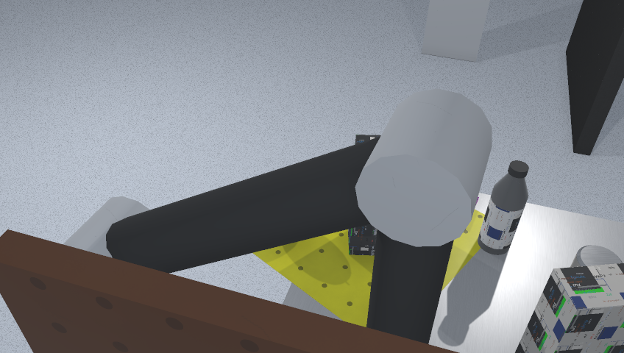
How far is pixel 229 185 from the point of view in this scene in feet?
1.473

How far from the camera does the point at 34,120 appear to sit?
2320 mm

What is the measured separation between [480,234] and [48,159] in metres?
1.743

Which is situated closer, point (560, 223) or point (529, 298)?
point (529, 298)

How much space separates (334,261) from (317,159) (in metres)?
0.590

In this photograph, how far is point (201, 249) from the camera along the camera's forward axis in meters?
0.443

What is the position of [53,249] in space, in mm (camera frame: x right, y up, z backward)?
(-131, -37, -281)

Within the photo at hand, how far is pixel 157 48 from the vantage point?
9.235 feet

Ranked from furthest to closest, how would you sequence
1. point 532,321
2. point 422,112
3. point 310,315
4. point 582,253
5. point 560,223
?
point 560,223 > point 582,253 > point 532,321 > point 422,112 > point 310,315

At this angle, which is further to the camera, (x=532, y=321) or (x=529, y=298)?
(x=529, y=298)

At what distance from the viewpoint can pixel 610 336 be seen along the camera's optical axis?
70.3 centimetres

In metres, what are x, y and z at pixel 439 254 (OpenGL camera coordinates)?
(0.094, -0.057, -0.406)

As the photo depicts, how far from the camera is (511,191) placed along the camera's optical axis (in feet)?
2.965

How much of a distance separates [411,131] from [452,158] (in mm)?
33

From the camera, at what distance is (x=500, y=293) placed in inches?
36.45

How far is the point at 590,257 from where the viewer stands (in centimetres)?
82.8

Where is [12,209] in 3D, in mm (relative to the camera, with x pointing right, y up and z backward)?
(-1032, -116, -1911)

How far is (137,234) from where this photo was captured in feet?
1.532

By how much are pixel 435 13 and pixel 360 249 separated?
6.534 feet

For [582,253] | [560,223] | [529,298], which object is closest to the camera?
[582,253]

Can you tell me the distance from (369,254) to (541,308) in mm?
319

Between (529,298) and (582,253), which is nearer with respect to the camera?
(582,253)

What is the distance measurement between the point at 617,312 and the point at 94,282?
0.631m
